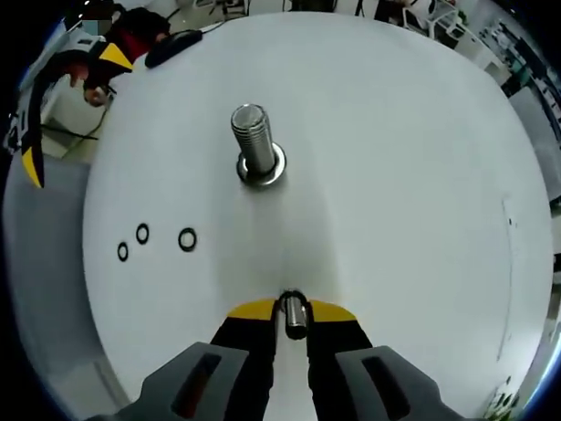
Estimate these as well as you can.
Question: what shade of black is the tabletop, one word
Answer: White

Question: So how far away from us is the large bolt at (254, 145) in this picture? I need it in inches. Reply in plain English.
Answer: About 3.9 inches from the camera.

Question: distance from point (440, 268) to the large bolt at (254, 145)? I need it in inches. Reply in plain English.
Answer: About 7.1 inches, straight-line.

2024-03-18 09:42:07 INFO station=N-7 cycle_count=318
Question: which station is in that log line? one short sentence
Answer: The station is N-7.

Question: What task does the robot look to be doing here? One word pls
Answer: Assembly

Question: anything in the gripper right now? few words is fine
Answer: A small metal cylinder with a dark ring

